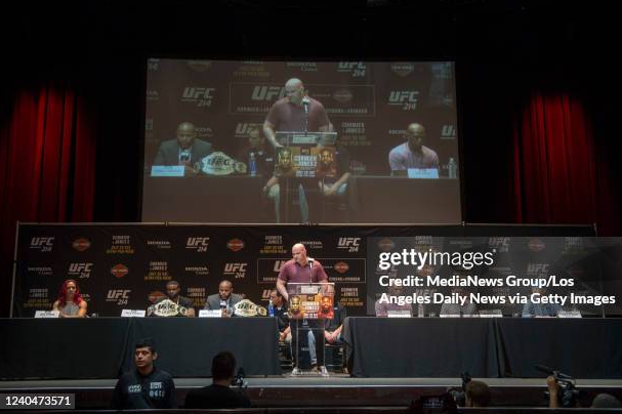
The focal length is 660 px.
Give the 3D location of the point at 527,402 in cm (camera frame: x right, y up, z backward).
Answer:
(172, -155, -525)

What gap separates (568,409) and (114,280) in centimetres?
771

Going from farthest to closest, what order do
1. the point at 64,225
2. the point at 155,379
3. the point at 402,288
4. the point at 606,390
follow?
1. the point at 64,225
2. the point at 402,288
3. the point at 606,390
4. the point at 155,379

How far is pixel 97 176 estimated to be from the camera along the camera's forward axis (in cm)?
986

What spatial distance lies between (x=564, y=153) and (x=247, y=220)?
487cm

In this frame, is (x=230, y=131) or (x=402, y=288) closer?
(x=402, y=288)

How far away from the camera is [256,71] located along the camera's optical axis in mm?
9709

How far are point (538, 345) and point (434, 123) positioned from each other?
4264mm

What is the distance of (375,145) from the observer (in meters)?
9.55

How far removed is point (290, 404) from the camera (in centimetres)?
521

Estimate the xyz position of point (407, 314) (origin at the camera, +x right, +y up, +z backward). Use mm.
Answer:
(949, -1055, -6494)

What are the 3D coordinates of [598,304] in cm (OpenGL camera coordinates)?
(290, -98, -664)

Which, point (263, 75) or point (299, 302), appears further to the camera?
point (263, 75)

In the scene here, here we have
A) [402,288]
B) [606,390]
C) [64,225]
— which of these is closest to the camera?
[606,390]

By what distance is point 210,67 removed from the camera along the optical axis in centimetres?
970

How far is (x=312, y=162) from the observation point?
9.43 meters

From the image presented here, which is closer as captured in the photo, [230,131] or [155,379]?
[155,379]

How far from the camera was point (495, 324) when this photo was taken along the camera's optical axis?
6229mm

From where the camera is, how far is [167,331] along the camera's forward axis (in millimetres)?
6176

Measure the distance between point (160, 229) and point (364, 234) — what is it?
281 cm

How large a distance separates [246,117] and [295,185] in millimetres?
1246

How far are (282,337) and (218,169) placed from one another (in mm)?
3076

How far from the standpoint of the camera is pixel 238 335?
618 cm
